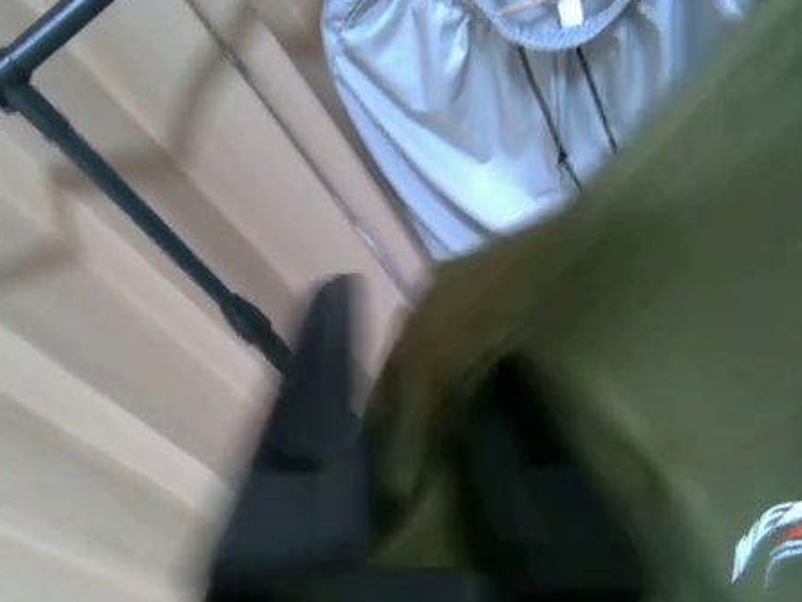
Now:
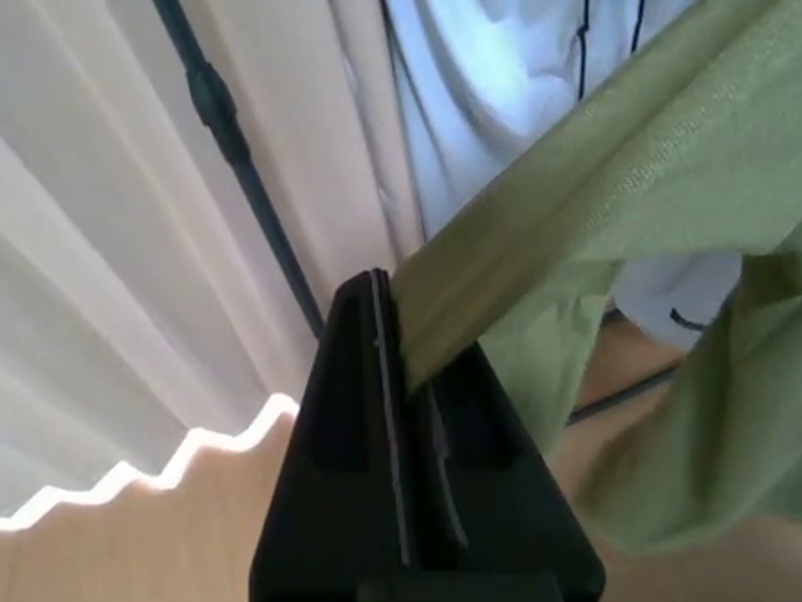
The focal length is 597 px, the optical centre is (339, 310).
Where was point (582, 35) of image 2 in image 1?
[564, 160]
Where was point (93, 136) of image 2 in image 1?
[166, 360]
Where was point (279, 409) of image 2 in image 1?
hidden
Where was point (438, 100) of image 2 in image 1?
[457, 237]
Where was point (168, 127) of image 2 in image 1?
[225, 335]
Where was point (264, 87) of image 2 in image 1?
[300, 274]
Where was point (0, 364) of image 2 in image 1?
[133, 577]
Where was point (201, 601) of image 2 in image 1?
out of view
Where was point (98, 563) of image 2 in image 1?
out of view
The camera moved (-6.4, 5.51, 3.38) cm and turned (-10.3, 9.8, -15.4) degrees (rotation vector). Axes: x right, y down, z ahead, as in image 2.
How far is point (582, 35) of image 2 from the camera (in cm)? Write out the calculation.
Same point in image 1: (564, 160)
Lens distortion: small
With the camera's turn undone = (564, 160) rotated by (10.3, -9.8, 15.4) degrees = (508, 106)
Parallax in x = 508 - 582 = -74 px
Pixels from centre = 508 - 339 = 169 px
Depth = (focal length · move right - pixels from centre · move ahead) / parallax = (597 · (-6.4) - 169 · 3.38) / (-74) = (-3820.8 - 571.22) / (-74) = -4392.02 / (-74) = 59.4 cm
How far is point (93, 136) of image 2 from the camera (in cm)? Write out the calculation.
Same point in image 1: (166, 360)
Lens distortion: small
With the camera's turn undone = (166, 360) rotated by (10.3, -9.8, 15.4) degrees = (54, 187)
Parallax in y = 187 - 136 = 51 px
Pixels from centre = 187 - 310 = -123 px
Depth = (focal length · move down - pixels from centre · move ahead) / parallax = (597 · 5.51 - (-123) · 3.38) / 51 = (3289.47 - (-415.74)) / 51 = 3705.21 / 51 = 72.7 cm
